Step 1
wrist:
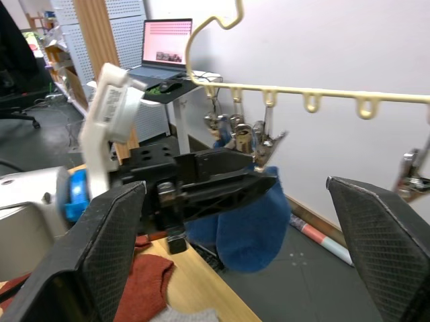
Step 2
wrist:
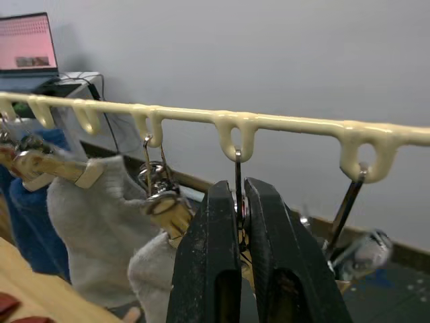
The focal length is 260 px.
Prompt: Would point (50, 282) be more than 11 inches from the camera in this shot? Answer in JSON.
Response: {"answer": true}

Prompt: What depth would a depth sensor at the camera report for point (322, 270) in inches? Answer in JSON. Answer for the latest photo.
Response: {"answer_in": 2.4}

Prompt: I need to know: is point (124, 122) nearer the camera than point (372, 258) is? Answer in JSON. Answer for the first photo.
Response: {"answer": false}

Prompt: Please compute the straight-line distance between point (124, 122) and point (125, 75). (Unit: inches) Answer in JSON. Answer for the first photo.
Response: {"answer_in": 1.1}

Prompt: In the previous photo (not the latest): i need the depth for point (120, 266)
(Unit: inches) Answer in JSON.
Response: {"answer_in": 3.0}

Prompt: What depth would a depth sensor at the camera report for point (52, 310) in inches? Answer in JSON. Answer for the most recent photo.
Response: {"answer_in": 14.1}

